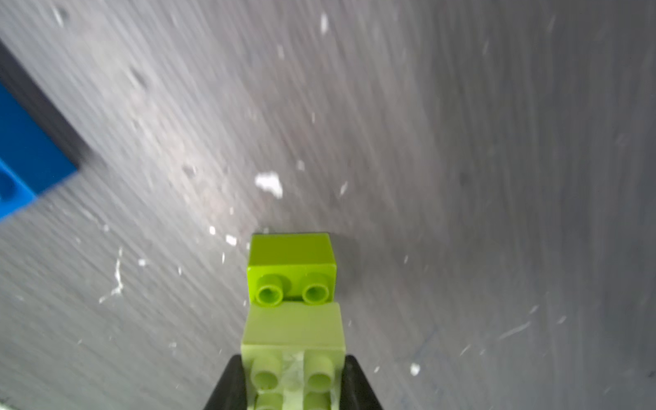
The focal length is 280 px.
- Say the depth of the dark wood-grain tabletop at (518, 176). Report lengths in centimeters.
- about 11 centimeters
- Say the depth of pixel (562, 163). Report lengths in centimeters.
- about 11 centimeters
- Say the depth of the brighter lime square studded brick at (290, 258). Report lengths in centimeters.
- about 10 centimeters
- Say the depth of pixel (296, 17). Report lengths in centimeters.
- about 8 centimeters
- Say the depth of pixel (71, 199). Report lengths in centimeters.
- about 9 centimeters
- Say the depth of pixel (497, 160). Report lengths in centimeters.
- about 11 centimeters
